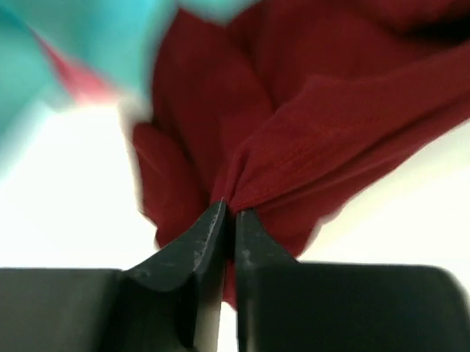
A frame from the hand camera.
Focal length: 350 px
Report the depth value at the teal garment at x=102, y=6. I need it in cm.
Measured from the camera, the teal garment at x=102, y=6 is 27.9 cm away.

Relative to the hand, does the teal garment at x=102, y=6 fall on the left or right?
To line up with the teal garment at x=102, y=6, the gripper must shift left.

